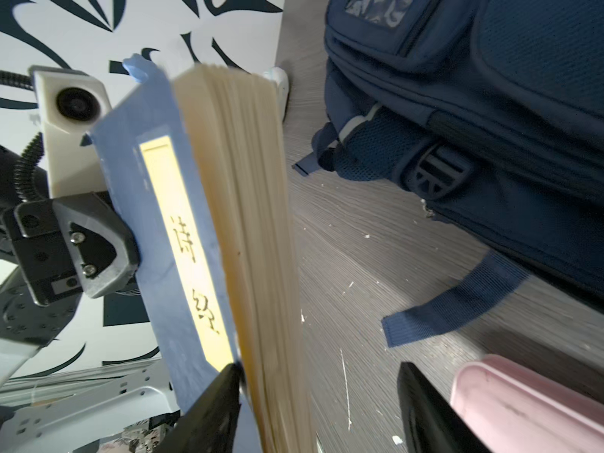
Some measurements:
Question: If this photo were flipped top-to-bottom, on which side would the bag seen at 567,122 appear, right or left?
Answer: right

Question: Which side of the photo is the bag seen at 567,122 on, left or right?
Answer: right

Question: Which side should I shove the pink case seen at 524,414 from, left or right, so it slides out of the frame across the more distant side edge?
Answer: right

